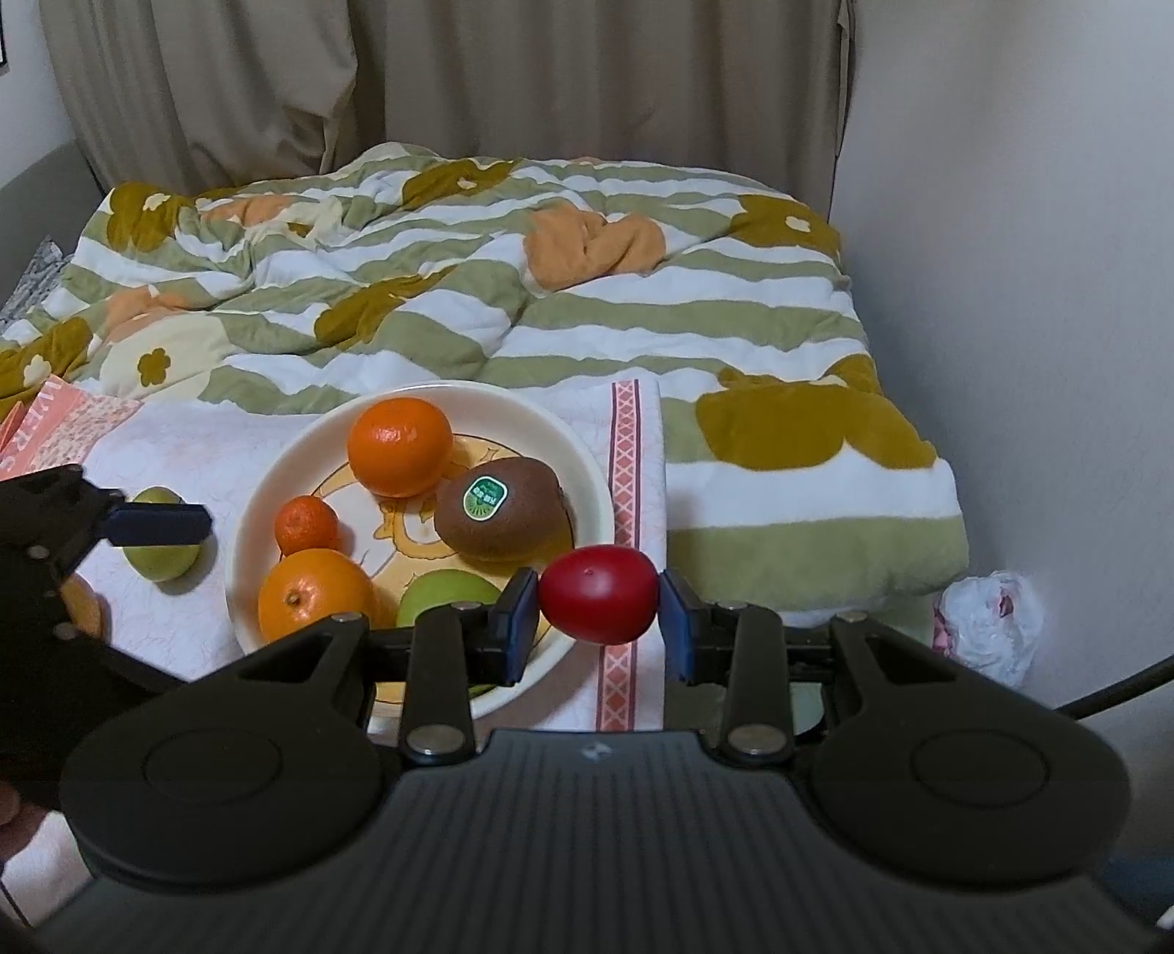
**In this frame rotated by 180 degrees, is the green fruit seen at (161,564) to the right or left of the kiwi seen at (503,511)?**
Right

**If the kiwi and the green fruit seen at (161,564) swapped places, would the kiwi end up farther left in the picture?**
Yes

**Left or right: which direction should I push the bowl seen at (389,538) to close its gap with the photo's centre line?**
Right

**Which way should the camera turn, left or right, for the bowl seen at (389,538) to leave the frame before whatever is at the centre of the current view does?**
Right

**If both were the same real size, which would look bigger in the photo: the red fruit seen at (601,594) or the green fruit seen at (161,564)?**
The red fruit

